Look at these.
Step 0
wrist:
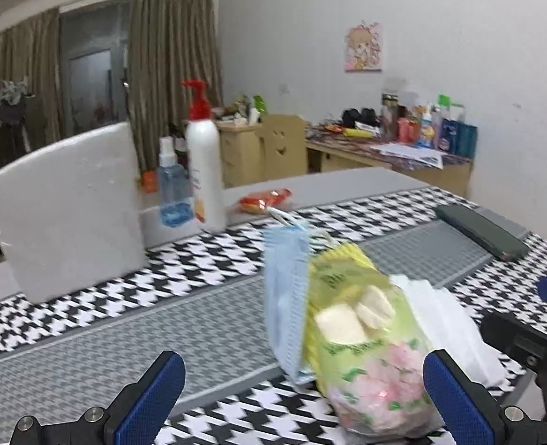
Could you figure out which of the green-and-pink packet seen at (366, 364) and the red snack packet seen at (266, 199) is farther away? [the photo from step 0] The red snack packet.
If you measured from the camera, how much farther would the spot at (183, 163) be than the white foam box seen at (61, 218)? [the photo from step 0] 111.1 in.
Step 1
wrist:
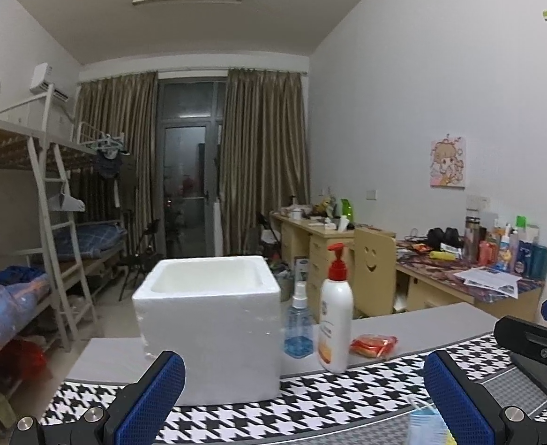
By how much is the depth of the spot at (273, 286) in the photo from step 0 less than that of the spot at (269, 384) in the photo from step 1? 5.9 in.
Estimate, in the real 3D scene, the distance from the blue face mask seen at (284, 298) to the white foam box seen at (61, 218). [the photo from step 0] 9.6 in.
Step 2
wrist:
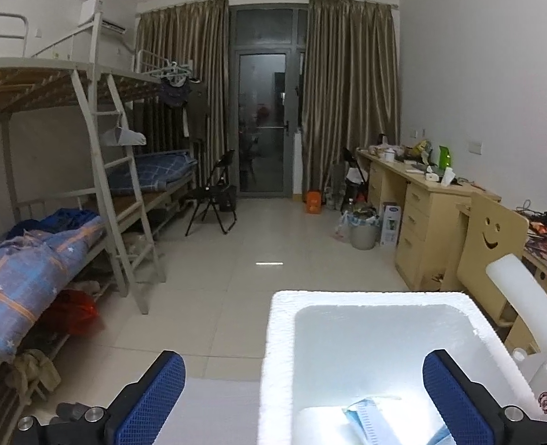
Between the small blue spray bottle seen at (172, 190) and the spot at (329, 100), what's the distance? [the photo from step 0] 65.4 in.
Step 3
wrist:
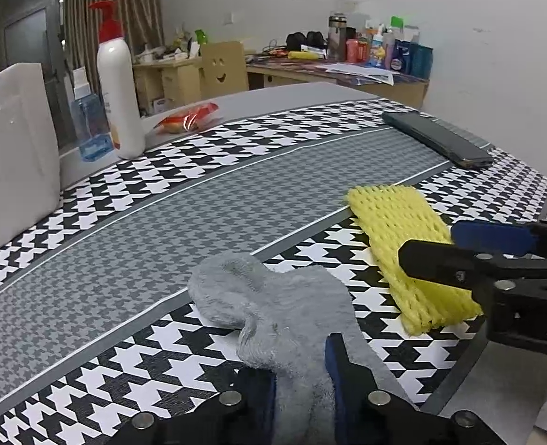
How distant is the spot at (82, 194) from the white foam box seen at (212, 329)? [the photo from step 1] 158.0 in.
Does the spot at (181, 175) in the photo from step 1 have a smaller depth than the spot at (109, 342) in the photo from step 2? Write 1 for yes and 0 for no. 0
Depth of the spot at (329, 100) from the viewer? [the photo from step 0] 70.1 in.
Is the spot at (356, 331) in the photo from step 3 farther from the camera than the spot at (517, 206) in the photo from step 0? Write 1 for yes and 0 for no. 0
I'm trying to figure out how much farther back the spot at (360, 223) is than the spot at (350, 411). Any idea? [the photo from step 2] 81.7 in.
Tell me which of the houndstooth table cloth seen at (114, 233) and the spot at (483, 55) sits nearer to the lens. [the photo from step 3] The houndstooth table cloth seen at (114, 233).
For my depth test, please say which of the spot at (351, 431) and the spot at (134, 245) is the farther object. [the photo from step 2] The spot at (134, 245).
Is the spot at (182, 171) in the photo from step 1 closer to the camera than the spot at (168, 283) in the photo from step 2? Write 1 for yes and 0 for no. 0
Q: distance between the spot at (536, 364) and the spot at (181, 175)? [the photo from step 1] 159.9 in.
